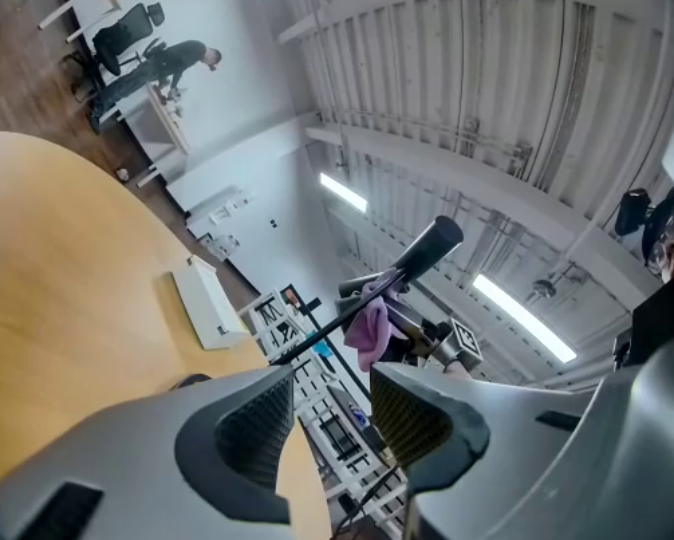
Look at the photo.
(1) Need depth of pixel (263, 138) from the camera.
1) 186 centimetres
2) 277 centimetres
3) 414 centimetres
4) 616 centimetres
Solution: 2)
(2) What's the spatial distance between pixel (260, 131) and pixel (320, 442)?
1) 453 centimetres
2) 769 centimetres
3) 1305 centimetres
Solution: 1)
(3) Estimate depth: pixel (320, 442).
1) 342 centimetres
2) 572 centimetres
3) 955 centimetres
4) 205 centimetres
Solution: 4)
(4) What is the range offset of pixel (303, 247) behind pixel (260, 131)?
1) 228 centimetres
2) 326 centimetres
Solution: 1)
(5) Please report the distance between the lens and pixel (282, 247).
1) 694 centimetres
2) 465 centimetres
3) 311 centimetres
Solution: 2)
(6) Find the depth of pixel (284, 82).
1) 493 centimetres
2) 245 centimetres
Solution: 2)
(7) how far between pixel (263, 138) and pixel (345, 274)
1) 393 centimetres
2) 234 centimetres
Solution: 1)
